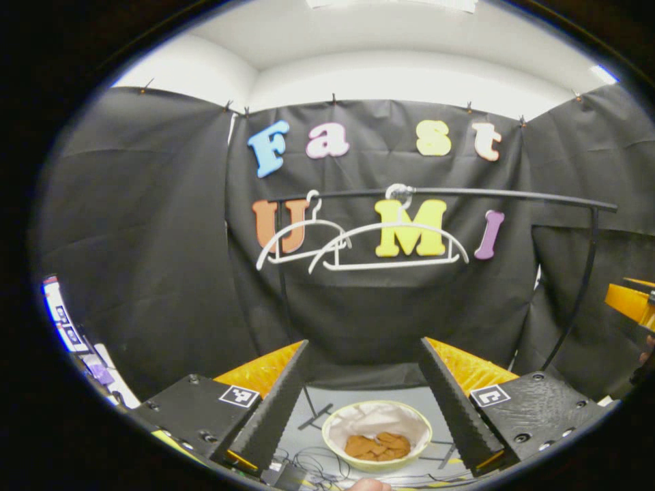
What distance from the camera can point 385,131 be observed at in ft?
2.875

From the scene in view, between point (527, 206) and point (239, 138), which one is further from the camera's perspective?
point (239, 138)

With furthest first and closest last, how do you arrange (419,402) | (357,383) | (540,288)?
(357,383) → (419,402) → (540,288)

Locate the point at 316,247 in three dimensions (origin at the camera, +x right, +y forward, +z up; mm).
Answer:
(-51, 1026, -13)

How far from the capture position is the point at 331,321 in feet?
3.444

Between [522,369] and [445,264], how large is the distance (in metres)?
0.878

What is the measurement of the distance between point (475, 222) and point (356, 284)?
640 mm

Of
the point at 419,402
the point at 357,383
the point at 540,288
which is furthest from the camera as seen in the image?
the point at 357,383

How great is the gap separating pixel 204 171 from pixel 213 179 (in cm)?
7.6

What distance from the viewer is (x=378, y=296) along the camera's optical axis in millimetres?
973

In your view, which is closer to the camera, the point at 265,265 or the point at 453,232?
the point at 453,232

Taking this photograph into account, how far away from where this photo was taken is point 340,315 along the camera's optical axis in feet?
3.386

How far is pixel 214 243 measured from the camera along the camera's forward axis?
0.998 m

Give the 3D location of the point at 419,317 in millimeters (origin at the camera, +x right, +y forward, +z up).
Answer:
(442, 939, -408)

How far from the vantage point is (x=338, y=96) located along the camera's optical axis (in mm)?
914

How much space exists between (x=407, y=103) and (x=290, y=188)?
77.1 centimetres

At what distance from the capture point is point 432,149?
81.8 cm

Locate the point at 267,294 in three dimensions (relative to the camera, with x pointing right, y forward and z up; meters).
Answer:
(-0.339, 1.131, -0.297)

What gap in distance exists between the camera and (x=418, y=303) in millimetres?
931

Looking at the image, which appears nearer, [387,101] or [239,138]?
[387,101]

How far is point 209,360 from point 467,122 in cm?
189.4

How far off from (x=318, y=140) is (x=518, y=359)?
1.782 metres

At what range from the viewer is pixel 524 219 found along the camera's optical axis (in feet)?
2.320
